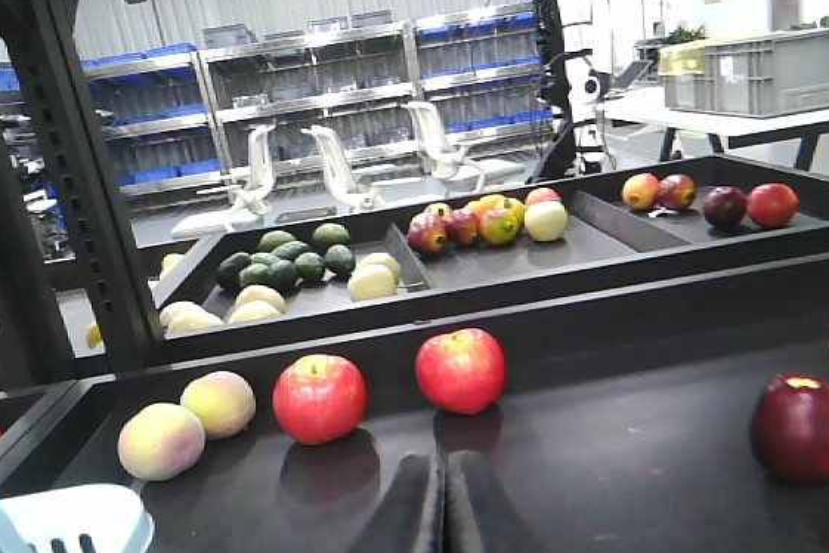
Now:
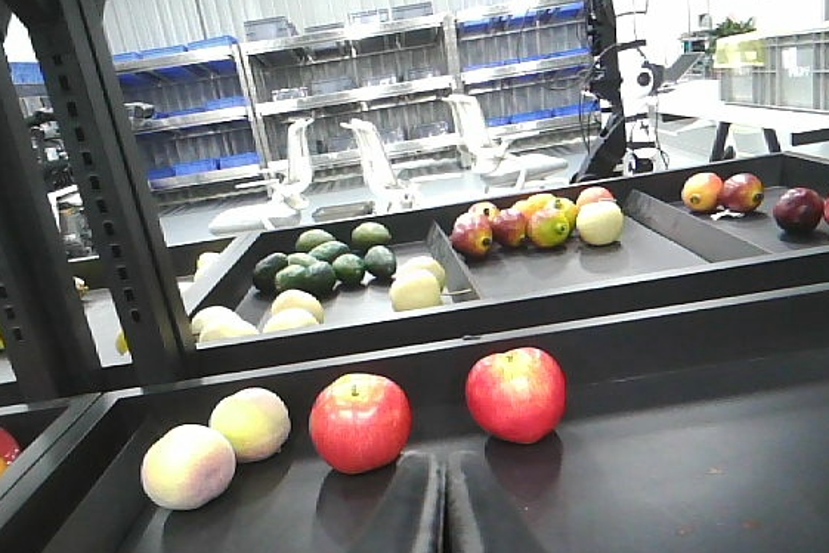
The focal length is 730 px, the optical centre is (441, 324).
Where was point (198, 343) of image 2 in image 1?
[167, 334]
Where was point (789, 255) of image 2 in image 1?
[709, 244]
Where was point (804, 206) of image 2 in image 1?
[729, 202]
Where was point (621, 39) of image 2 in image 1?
[568, 48]
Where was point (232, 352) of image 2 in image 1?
[199, 341]
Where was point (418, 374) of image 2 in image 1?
[373, 355]
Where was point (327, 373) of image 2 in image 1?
[289, 356]
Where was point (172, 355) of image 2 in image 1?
[143, 344]
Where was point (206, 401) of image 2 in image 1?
[176, 383]
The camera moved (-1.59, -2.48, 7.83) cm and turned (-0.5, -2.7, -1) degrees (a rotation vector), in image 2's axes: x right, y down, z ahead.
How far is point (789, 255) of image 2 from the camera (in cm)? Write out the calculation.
In image 1: (709, 244)
Lens distortion: small
With the camera's turn undone = (709, 244) rotated by (0.5, 2.7, 1) degrees = (750, 241)
Shift in x = 750 - 789 = -39 px
Pixels from centre = 750 - 441 = 309 px
Depth = (focal length * move right - pixels from centre * move ahead) / shift = (730 * (-1.59) - 309 * 7.83) / (-39) = (-1160.7 - 2419.47) / (-39) = -3580.17 / (-39) = 91.8 cm
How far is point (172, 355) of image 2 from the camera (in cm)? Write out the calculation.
In image 1: (143, 344)
Lens distortion: small
With the camera's turn undone = (143, 344) rotated by (0.5, 2.7, 1) degrees = (182, 333)
Shift in y = 333 - 355 = -22 px
Pixels from centre = 333 - 324 = 9 px
Depth = (focal length * move down - pixels from centre * move ahead) / shift = (730 * (-2.48) - 9 * 7.83) / (-22) = (-1810.4 - 70.47) / (-22) = -1880.87 / (-22) = 85.5 cm
